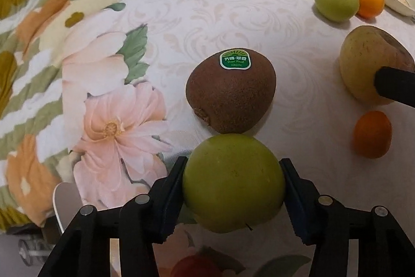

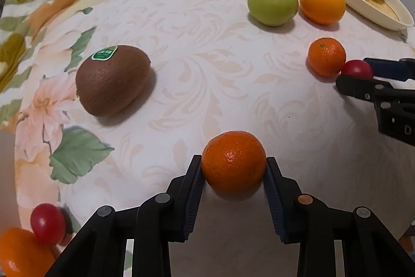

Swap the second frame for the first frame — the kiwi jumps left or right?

right

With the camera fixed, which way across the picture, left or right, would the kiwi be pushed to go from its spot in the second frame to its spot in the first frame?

right

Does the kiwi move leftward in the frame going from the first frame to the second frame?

yes

